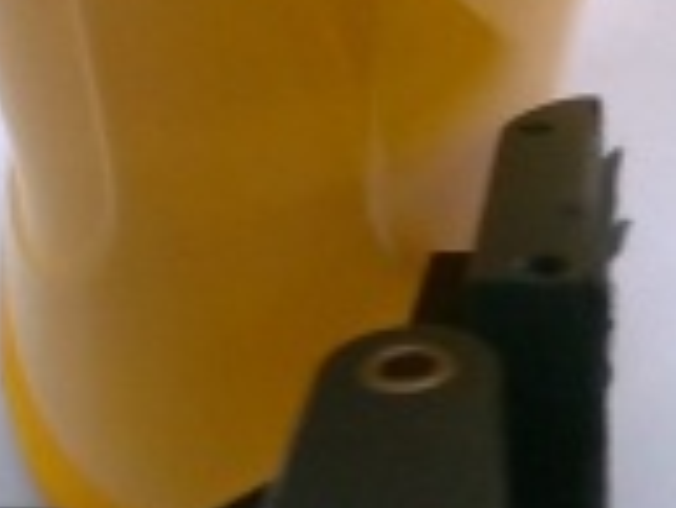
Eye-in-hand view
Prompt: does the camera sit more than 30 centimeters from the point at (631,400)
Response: nope

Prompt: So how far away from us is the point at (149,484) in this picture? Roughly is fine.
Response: 14 centimeters

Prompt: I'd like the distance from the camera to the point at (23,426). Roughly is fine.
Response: 16 centimeters

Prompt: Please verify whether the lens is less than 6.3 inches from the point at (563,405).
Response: yep

